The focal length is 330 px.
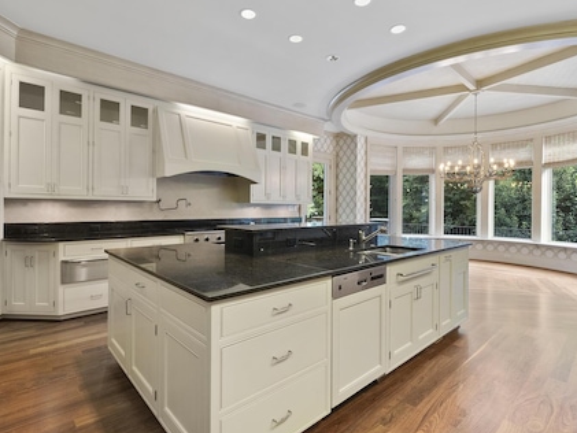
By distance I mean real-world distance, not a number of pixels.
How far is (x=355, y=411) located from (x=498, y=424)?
78 centimetres

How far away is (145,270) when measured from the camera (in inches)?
71.0

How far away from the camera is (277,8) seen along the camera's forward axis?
2.80 metres

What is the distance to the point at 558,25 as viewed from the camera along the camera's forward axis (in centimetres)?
296

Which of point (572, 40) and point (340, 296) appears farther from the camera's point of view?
point (572, 40)

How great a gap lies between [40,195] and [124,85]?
1580 mm

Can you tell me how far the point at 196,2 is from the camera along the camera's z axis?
8.92ft

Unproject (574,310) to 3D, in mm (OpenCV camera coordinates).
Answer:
(3325, 1079, 3902)

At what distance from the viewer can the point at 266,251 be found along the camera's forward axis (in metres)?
2.40

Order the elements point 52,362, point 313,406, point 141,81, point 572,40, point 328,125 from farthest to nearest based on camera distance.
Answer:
1. point 328,125
2. point 141,81
3. point 572,40
4. point 52,362
5. point 313,406

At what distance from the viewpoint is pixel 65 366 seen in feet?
8.01

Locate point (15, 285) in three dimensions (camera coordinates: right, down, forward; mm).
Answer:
(-2726, 682, 3276)

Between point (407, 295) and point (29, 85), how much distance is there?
412 centimetres

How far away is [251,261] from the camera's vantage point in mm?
2132

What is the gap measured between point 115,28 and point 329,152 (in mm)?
4784

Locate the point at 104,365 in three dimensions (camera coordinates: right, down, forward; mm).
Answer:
(-1371, 1100, 2476)

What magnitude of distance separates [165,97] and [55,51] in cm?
122

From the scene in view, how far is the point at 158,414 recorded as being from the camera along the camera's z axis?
1.75 metres

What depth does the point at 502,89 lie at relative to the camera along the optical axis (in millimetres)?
5061

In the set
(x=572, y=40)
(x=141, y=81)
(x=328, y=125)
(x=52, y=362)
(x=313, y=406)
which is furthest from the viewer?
(x=328, y=125)

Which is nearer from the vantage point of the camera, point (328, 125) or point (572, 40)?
point (572, 40)

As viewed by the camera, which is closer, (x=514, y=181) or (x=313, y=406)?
(x=313, y=406)

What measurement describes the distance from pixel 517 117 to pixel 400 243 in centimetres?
530
